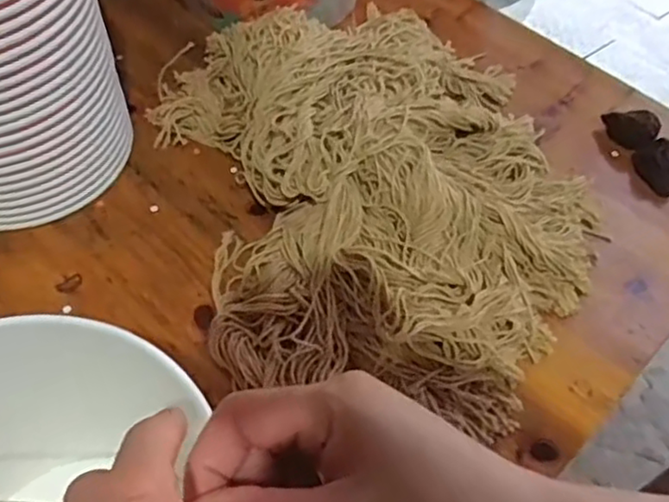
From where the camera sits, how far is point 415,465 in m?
0.219

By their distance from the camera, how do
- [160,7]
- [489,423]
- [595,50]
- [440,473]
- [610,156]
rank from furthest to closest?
[595,50], [160,7], [610,156], [489,423], [440,473]

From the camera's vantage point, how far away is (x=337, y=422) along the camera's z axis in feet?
0.731

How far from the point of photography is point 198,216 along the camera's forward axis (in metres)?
0.482

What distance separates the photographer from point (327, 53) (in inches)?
20.22

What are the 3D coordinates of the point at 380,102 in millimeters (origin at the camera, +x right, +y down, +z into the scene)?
(33, -107, 475)

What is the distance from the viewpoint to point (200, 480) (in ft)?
0.750

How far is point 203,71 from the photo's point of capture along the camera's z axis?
56.2 centimetres

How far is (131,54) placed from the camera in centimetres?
57.1

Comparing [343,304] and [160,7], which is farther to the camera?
[160,7]

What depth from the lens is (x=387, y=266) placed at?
0.416 m

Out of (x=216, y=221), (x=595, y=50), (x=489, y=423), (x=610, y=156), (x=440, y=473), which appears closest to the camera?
(x=440, y=473)

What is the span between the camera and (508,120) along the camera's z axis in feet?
1.786

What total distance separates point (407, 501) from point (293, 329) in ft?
0.675

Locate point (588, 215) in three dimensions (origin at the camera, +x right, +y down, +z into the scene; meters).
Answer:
(0.189, -0.026, 0.493)

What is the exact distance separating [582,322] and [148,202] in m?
0.318

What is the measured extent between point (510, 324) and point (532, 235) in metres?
0.066

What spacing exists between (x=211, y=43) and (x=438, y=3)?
0.231 meters

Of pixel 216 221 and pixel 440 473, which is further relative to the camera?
pixel 216 221

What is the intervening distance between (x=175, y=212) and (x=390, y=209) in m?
0.160

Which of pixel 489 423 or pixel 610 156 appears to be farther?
pixel 610 156

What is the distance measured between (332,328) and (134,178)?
0.667 ft

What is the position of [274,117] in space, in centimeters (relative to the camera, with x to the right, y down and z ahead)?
(-4.2, -9.4, 46.5)
